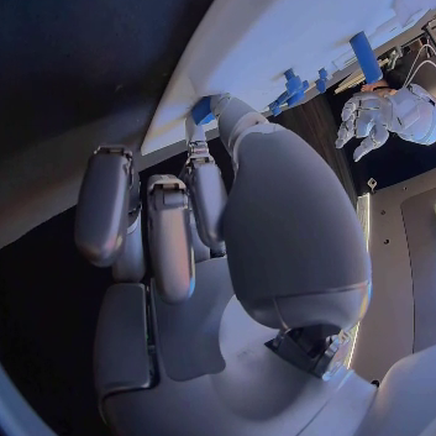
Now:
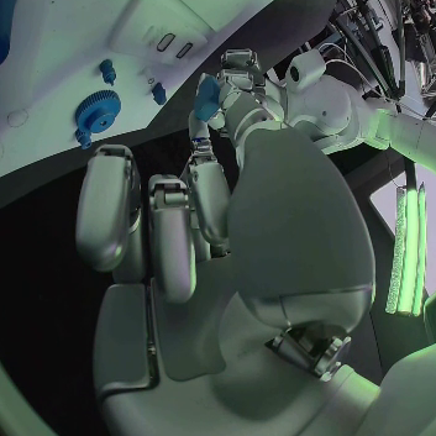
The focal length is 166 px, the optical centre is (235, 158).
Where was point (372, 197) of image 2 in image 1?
out of view
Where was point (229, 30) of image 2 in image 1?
hidden
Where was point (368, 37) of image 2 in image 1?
out of view
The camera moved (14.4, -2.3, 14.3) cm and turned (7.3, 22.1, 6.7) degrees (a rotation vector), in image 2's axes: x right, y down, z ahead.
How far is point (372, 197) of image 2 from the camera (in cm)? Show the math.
In image 1: out of view, so can't triangulate
Depth ~ 183.7 cm
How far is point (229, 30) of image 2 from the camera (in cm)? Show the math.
In image 1: hidden, so can't triangulate
Depth ~ 22.4 cm
